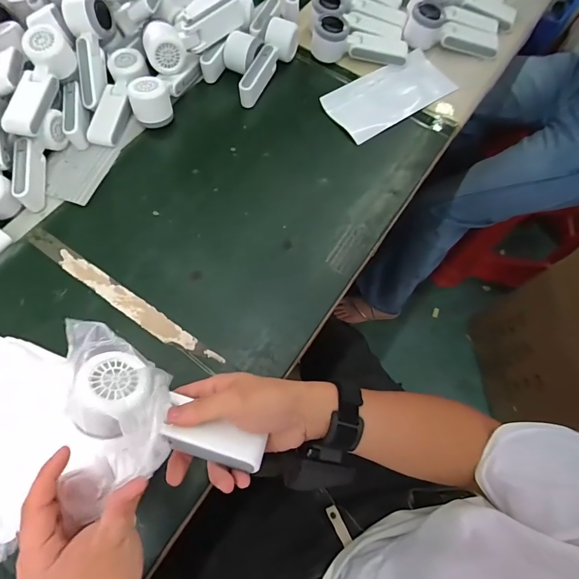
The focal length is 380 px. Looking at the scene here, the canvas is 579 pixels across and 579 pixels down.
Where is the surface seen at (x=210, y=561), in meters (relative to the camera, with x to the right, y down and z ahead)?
(-0.116, 0.398, 0.561)

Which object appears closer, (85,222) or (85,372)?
(85,372)

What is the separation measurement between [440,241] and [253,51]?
65.2 cm

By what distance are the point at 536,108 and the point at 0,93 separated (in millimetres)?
1007

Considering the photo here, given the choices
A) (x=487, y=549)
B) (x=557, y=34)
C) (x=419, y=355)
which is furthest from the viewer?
(x=557, y=34)

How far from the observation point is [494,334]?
106.0 cm

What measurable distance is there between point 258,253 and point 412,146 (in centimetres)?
30.5

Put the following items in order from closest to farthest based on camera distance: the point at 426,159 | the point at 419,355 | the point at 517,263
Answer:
the point at 426,159, the point at 517,263, the point at 419,355

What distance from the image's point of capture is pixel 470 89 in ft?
2.188

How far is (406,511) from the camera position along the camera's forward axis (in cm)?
52.6

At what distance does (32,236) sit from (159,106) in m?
0.266

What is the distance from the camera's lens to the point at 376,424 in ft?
1.305

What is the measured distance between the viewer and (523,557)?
27.6 centimetres

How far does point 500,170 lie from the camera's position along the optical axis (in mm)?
818

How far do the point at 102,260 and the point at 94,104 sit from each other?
0.260 meters

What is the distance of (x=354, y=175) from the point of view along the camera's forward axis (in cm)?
58.9

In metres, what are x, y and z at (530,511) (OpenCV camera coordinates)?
(0.186, 0.172, 0.296)

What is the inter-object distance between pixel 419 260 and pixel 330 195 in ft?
1.940

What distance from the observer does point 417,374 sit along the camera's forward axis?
126.7 cm

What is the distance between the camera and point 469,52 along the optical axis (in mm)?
692

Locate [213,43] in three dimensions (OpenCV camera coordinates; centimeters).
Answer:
(-12.3, -39.4, 61.4)

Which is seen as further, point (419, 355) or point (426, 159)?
point (419, 355)
